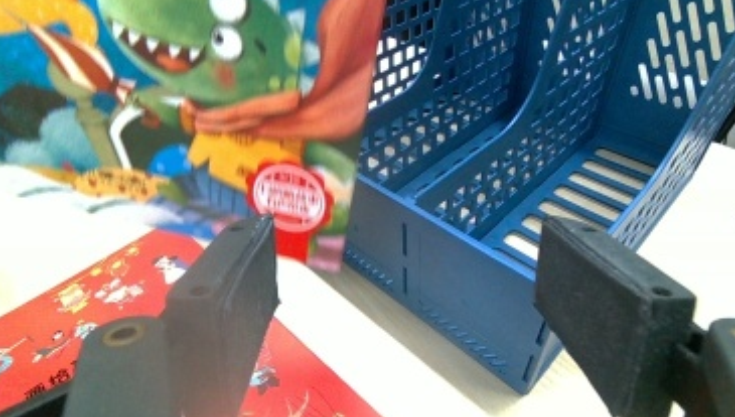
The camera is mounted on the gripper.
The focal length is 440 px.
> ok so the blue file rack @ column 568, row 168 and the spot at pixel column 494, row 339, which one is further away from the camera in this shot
The blue file rack @ column 568, row 168, by depth.
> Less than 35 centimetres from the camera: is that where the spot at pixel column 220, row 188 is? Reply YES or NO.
YES
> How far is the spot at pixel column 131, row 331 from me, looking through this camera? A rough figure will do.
Roughly 6 centimetres.
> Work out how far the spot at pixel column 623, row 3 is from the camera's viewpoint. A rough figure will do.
The depth is 31 centimetres.
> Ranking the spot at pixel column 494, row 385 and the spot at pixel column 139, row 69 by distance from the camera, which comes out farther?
The farther one is the spot at pixel column 494, row 385.
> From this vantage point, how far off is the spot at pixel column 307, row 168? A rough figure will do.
17 centimetres, roughly.
